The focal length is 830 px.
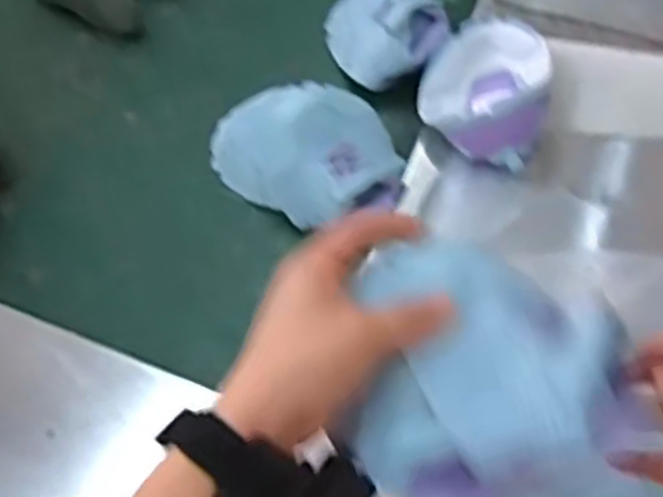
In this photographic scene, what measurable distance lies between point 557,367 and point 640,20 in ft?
1.922

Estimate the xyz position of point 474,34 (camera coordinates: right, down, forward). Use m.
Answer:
(0.138, -0.208, 0.808)

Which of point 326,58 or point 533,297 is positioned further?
point 326,58

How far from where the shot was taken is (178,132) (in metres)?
0.846

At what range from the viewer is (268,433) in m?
0.361

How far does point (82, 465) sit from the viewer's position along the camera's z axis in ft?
2.159

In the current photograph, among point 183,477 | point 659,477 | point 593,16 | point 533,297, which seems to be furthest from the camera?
point 593,16

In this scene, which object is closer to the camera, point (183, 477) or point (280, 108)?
point (183, 477)

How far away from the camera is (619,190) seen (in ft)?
2.484

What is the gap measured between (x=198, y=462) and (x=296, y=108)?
1.497ft

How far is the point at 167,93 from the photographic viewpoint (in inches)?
33.99

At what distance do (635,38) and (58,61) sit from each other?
0.598m

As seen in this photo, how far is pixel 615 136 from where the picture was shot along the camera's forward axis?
31.52 inches

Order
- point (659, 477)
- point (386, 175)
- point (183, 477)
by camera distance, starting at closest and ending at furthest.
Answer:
point (183, 477) < point (659, 477) < point (386, 175)

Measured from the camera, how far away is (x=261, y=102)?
2.543ft

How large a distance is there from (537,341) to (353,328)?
9.0 cm

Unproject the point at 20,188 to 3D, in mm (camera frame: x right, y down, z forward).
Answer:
(-304, -59, 817)

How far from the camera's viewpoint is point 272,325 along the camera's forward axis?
378mm

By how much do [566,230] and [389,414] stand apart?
375 mm

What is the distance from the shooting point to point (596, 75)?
799 mm

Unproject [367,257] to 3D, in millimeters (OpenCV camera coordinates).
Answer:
(18, 4, 419)

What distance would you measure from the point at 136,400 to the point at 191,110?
321mm

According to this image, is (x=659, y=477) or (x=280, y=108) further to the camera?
(x=280, y=108)
